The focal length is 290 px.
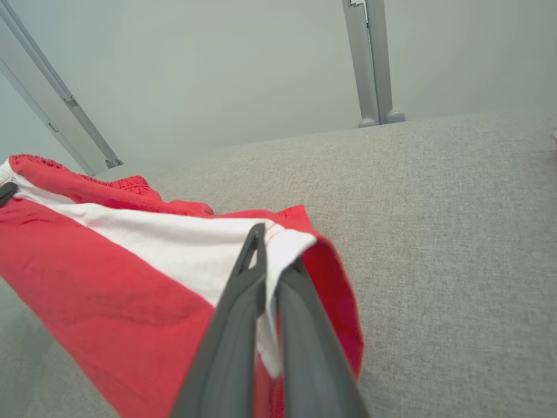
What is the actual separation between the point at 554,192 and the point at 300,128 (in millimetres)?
580

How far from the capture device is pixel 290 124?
736 millimetres

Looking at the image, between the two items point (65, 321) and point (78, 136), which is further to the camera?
point (78, 136)

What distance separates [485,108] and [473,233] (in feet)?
1.679

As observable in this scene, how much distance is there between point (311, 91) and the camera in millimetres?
660

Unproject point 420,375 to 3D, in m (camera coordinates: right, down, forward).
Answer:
(0.073, 0.086, 0.151)

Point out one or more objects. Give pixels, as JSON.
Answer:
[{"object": "white-striped hem", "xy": [282, 243]}]

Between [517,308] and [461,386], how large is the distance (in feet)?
0.177

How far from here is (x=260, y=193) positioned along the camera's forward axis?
0.316 metres

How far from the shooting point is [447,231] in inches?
8.15

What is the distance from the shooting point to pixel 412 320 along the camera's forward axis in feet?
0.562

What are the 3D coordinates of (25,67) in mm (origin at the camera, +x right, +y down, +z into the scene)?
(-830, -467, 850)

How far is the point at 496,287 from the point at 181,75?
0.800m

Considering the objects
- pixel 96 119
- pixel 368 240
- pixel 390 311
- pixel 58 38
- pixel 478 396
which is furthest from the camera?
pixel 96 119

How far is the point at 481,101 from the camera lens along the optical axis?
57.3 centimetres

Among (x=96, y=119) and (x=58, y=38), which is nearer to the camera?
(x=58, y=38)

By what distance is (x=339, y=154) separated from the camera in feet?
1.092

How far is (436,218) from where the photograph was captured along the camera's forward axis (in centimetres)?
21.9
